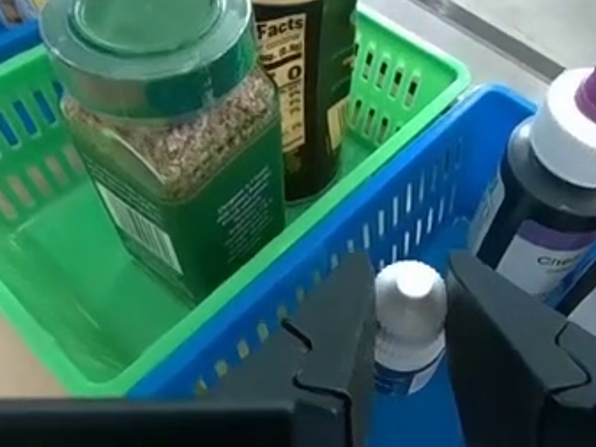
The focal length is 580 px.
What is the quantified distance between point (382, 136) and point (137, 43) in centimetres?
13.1

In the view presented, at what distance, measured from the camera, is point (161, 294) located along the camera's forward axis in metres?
0.209

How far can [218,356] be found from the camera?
14.7 cm

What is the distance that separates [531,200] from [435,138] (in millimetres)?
44

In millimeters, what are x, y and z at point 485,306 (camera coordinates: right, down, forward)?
(26, 12, 79)

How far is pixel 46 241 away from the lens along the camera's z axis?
221mm

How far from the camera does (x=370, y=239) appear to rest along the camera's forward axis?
6.98 inches

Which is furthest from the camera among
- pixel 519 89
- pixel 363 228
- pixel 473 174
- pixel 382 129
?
pixel 519 89

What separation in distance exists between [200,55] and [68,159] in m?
0.122

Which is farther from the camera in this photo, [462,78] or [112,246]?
[112,246]

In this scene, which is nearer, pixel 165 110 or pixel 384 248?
pixel 165 110

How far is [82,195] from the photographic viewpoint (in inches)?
9.07

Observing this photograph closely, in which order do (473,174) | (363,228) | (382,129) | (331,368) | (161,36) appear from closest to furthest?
(331,368), (161,36), (363,228), (473,174), (382,129)

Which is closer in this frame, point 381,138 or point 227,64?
point 227,64

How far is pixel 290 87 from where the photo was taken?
178mm

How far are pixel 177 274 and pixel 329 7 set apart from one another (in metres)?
0.090

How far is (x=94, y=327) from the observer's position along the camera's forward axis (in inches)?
8.00

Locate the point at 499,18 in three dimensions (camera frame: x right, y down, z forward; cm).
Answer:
(59.1, -60.2, 159.6)

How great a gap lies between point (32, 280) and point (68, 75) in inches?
3.59

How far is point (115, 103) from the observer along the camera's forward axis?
0.402ft

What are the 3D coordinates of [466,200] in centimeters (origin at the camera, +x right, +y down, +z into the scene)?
(6.4, -0.9, 21.4)

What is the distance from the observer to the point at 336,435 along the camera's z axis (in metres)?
0.059

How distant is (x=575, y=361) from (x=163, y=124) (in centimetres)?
9.7
